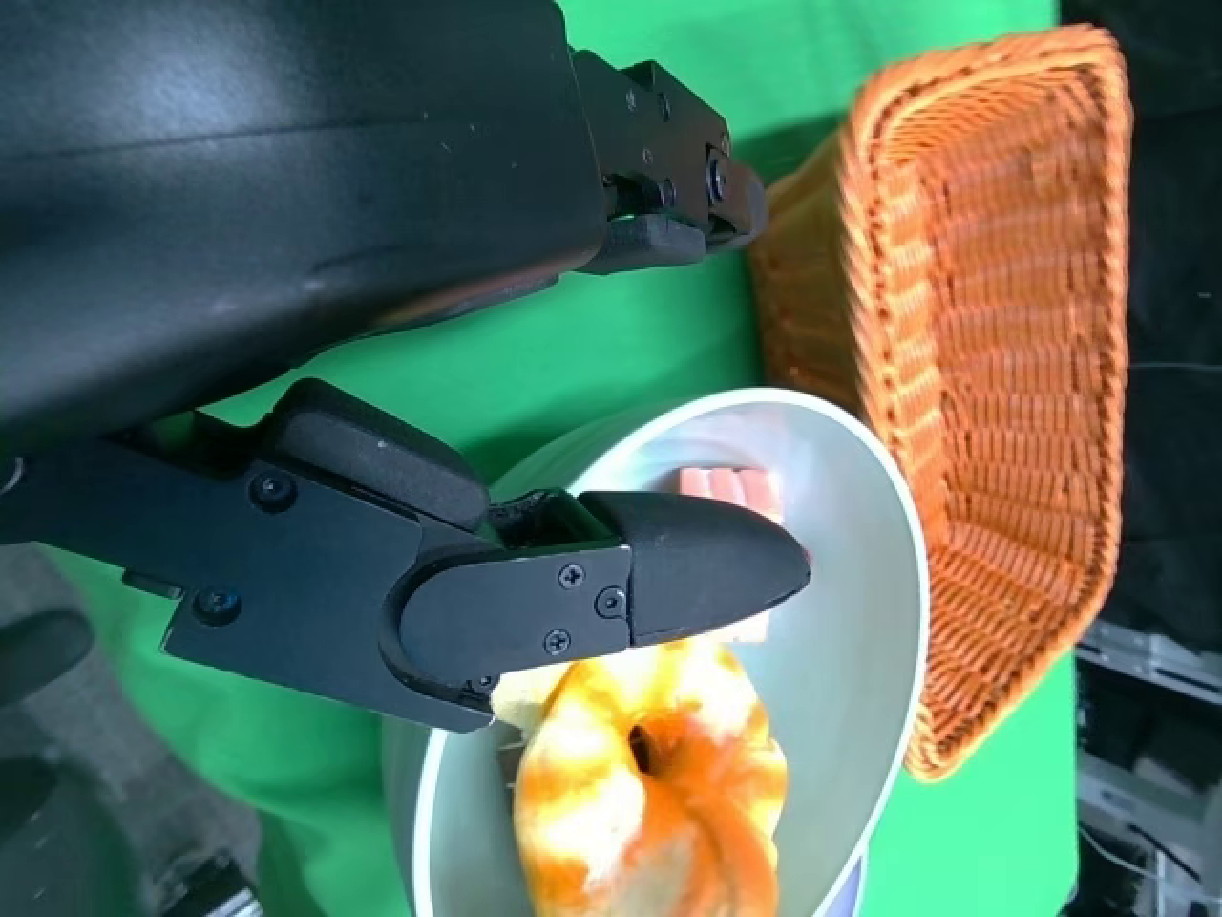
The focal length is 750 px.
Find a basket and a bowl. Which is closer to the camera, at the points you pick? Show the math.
Basket: pixel (993, 344), depth ≈ 38.2 cm
Bowl: pixel (869, 575), depth ≈ 26.7 cm
Comparison: 26.7 < 38.2
Answer: bowl
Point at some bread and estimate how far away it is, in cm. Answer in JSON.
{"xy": [650, 812], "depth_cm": 21.4}
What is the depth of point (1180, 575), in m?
0.84
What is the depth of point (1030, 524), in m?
0.40
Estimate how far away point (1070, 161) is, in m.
0.33
